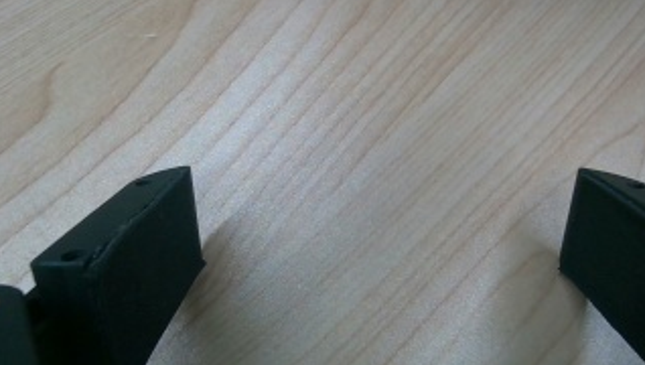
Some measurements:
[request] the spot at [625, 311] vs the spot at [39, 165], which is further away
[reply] the spot at [39, 165]
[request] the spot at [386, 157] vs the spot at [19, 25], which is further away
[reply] the spot at [19, 25]
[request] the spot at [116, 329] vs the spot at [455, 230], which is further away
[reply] the spot at [455, 230]
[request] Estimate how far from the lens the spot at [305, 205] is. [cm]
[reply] about 10.5 cm
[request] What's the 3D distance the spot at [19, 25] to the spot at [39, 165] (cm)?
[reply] about 5.2 cm
